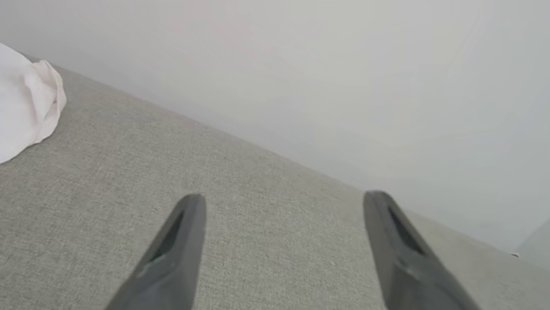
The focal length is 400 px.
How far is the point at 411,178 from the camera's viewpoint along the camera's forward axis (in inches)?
27.36

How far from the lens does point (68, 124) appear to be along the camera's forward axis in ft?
1.107

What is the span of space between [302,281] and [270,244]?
3.7cm

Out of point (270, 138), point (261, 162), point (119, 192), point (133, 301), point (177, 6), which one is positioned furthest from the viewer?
point (270, 138)

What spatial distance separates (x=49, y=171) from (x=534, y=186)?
0.786m

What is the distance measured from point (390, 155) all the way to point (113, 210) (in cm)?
50.0

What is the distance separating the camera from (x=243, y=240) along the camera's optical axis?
0.302m

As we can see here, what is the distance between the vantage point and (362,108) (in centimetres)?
62.0

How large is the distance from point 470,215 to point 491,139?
166mm

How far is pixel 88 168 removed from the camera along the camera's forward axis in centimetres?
29.8

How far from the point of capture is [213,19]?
0.536 m

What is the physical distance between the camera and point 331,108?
615mm

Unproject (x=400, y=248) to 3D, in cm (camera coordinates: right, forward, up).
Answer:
(2.6, 8.0, -1.9)

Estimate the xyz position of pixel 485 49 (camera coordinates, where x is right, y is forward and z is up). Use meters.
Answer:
(0.319, 0.583, 0.159)

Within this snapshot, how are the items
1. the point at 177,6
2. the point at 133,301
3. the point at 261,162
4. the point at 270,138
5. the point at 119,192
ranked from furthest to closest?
the point at 270,138
the point at 177,6
the point at 261,162
the point at 119,192
the point at 133,301

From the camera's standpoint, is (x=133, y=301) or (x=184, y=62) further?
(x=184, y=62)

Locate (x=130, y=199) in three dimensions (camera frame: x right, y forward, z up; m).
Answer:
(-0.104, 0.290, -0.032)

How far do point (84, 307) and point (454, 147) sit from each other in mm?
620

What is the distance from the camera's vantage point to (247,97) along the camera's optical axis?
1.961 feet

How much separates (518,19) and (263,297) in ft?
1.822

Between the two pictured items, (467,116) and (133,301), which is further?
(467,116)

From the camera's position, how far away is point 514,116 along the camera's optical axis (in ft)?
2.117

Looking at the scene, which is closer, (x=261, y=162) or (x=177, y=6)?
(x=261, y=162)
